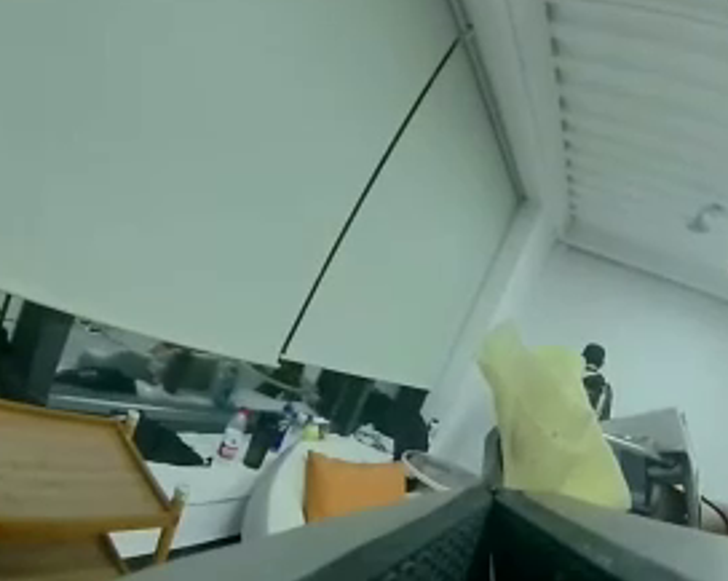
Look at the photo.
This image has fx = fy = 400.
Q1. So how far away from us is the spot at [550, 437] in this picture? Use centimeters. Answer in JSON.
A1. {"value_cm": 12}

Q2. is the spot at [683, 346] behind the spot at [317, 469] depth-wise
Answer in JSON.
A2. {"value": true}

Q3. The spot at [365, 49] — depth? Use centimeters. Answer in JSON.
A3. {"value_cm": 140}

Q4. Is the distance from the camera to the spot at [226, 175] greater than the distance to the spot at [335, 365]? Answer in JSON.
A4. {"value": false}

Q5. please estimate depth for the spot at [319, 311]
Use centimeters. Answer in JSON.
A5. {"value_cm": 175}

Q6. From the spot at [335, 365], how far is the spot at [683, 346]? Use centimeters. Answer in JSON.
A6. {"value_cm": 310}

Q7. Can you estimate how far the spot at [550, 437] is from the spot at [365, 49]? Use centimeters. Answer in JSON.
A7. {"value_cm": 159}

